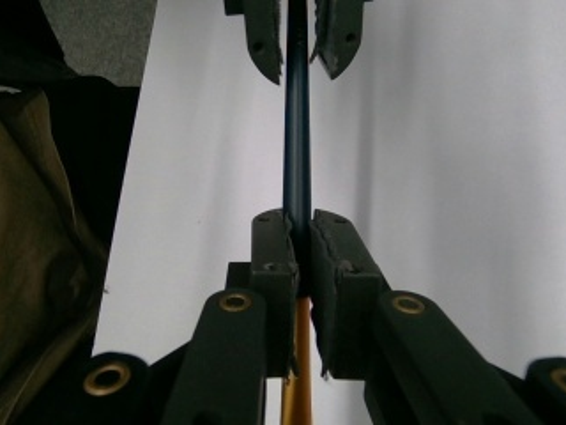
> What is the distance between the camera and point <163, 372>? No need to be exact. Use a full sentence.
From where the picture was taken, point <163, 372> is about 2 inches away.
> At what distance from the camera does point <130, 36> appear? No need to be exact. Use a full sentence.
The estimated depth of point <130, 36> from the camera is 39 inches.
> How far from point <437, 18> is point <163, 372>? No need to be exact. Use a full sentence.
The vector from point <163, 372> to point <437, 18> has a length of 10 inches.
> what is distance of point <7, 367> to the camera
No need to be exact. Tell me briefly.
Point <7, 367> has a depth from the camera of 10 inches.
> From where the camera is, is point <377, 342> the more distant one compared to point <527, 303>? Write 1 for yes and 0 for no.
0
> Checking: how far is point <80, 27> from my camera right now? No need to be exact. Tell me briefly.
The picture puts point <80, 27> at a depth of 40 inches.
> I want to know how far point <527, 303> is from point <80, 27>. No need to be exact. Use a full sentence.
The vector from point <527, 303> to point <80, 27> has a length of 47 inches.
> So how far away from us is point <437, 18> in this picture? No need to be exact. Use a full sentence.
Relative to the camera, point <437, 18> sits at a depth of 9 inches.
